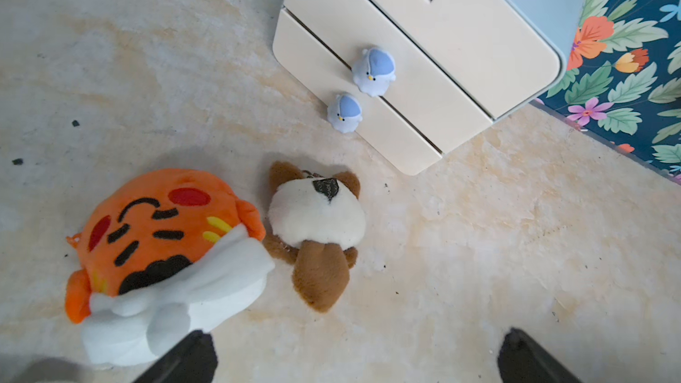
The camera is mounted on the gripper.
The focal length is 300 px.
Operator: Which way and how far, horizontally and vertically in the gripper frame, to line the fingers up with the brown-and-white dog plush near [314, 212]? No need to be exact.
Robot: 34 mm to the left and 32 mm down.
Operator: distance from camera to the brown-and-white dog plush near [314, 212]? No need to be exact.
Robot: 214 mm.
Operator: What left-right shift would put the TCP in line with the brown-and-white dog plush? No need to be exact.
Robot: 34 mm to the left.
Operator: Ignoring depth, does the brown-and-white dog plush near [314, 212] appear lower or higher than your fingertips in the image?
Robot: Higher.
